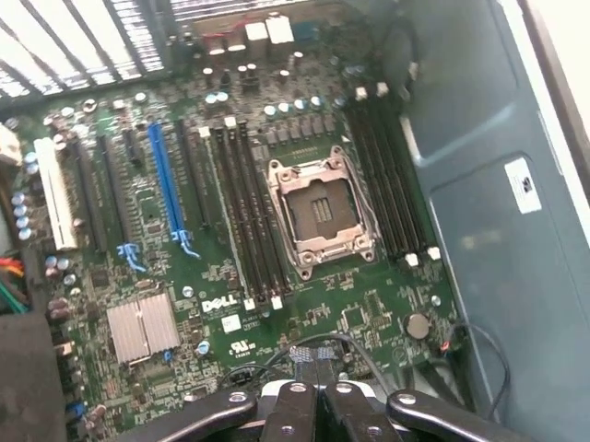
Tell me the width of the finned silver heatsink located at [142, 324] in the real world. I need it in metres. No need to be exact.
0.04 m

